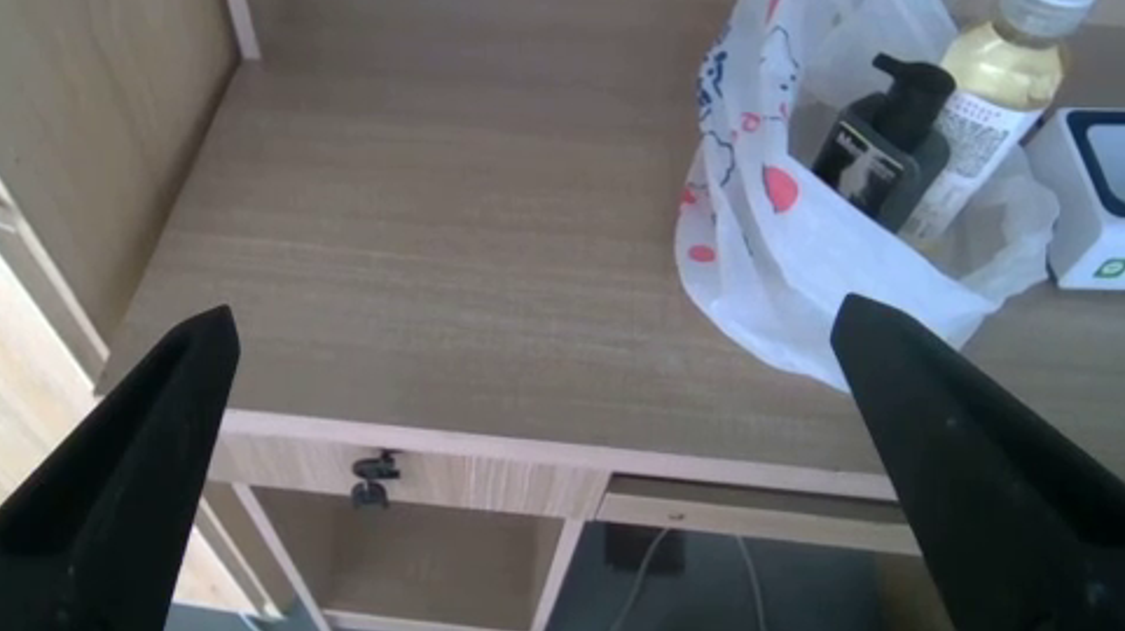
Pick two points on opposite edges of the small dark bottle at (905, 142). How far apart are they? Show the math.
Real size: about 6.4 cm
Edge pixels: (849, 108), (944, 167)
Size in pixels = sqrt((944 - 849)^2 + (167 - 108)^2) = 112 px
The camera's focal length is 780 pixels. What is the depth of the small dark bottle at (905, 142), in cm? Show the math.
Distance from the camera = focal length * real size / size in pixels = 780 * 6.4 / 112 = 44.6 cm
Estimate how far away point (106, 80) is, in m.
0.465
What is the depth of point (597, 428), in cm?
44.2
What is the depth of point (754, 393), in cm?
45.9
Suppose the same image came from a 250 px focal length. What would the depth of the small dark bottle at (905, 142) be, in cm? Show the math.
Distance from the camera = focal length * real size / size in pixels = 250 * 6.4 / 112 = 14.3 cm
